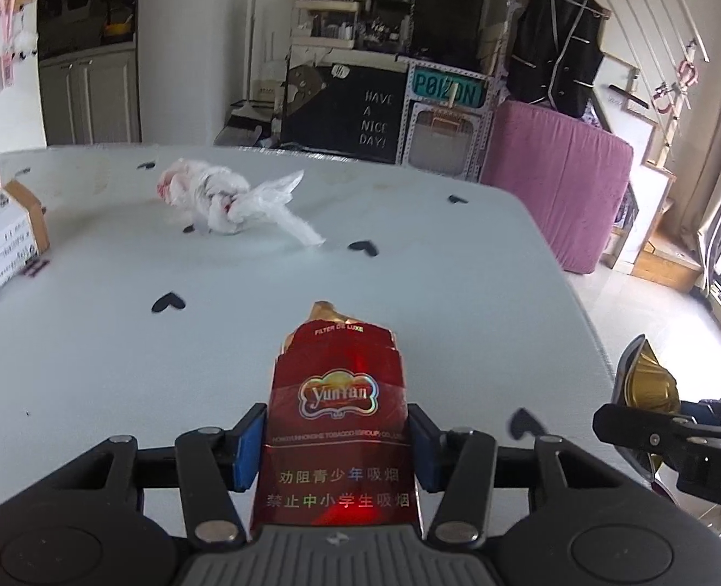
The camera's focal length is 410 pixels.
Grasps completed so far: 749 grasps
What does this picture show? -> A black gripper with blue pads is at a red Yunyan packet on a pale table marked with dark hearts, with a crumpled plastic bag and a cluttered room behind.
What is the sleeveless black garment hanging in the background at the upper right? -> Vest
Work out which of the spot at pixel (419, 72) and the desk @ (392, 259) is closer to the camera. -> The desk @ (392, 259).
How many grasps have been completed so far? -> So far, 749 grasps have been completed.
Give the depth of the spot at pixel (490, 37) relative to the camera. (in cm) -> 167 centimeters.
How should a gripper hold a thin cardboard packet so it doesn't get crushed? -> Gently, by its sides
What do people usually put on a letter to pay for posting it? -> A postage stamp
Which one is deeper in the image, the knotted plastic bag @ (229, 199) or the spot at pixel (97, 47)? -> The spot at pixel (97, 47).
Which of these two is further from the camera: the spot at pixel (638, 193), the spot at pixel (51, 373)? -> The spot at pixel (638, 193).
